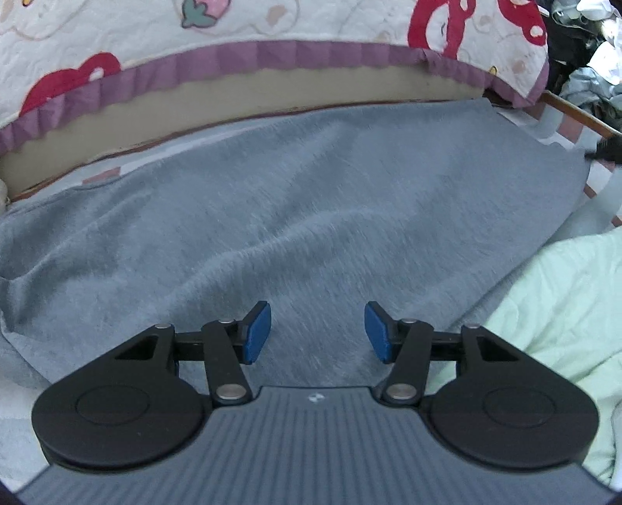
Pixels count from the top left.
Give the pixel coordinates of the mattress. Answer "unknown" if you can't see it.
(271, 93)
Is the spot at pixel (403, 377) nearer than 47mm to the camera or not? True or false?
False
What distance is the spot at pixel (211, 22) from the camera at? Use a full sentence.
The photo places the spot at pixel (211, 22) at a depth of 292mm.
